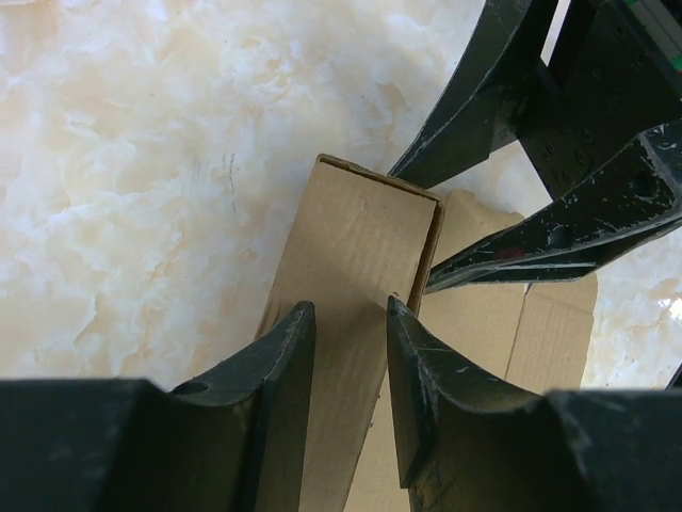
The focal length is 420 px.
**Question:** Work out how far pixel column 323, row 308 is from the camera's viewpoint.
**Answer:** About 15.4 centimeters

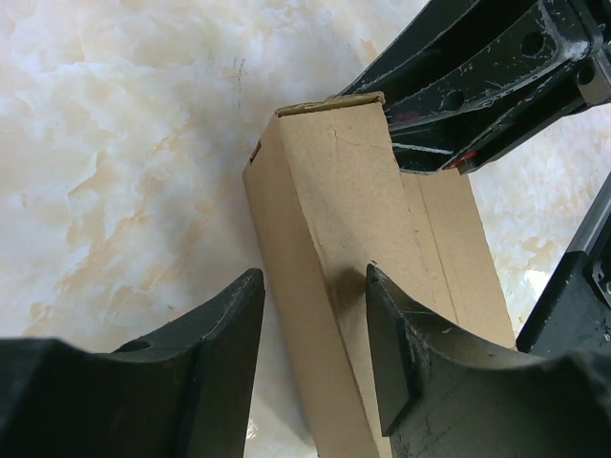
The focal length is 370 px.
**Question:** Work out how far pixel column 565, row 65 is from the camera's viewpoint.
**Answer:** About 12.9 centimeters

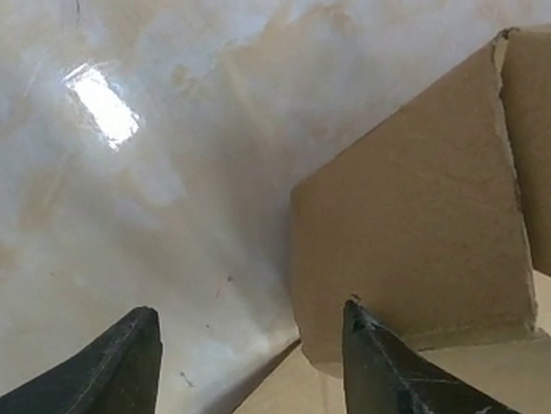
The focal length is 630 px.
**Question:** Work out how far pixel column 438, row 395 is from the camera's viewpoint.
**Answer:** About 9.0 centimeters

